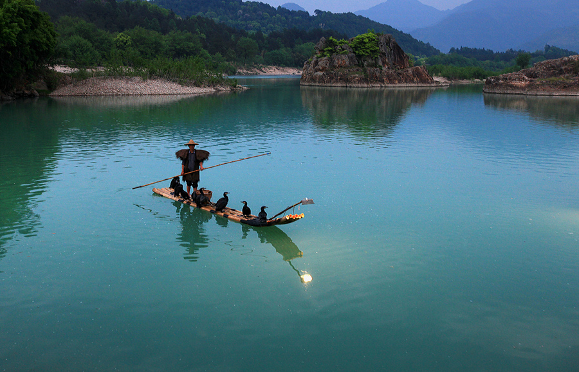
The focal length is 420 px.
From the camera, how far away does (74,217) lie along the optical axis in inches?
540

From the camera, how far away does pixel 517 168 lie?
21.7m

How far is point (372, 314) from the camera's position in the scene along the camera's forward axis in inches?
339

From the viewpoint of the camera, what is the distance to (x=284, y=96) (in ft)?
236

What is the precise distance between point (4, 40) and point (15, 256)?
132 ft

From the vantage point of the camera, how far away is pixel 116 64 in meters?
66.9

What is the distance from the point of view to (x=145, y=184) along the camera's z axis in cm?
1672

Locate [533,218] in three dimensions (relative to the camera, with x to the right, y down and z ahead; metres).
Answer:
(8.41, 1.11, 14.44)

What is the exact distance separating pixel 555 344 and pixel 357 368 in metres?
3.79

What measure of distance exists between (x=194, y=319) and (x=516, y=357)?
5957 millimetres

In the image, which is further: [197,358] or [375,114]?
[375,114]

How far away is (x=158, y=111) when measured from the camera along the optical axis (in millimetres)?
44312

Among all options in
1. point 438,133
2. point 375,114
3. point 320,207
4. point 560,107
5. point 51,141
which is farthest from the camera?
point 560,107

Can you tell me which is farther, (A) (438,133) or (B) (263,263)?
(A) (438,133)

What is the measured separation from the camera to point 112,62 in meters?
66.6

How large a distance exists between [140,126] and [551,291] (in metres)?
30.7

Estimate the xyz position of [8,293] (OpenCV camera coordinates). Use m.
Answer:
(-6.08, 2.32, 9.05)

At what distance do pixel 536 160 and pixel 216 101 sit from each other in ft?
146

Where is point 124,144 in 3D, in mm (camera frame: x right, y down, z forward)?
(-10267, -2562, 26078)

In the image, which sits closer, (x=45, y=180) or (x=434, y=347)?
(x=434, y=347)

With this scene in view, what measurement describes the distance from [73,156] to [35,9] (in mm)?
35514

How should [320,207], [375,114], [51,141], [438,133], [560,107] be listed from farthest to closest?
[560,107] > [375,114] > [438,133] > [51,141] > [320,207]

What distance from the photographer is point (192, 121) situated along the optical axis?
3816 cm
